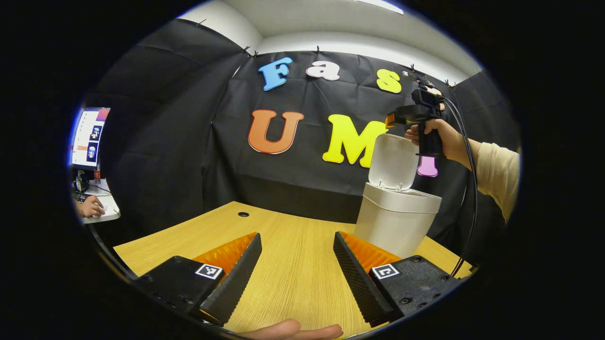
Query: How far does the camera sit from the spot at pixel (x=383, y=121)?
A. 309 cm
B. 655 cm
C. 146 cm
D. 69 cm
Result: D
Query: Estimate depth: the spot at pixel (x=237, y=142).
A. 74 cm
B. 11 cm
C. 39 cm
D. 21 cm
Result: A
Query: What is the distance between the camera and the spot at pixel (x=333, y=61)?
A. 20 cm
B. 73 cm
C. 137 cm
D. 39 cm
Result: B
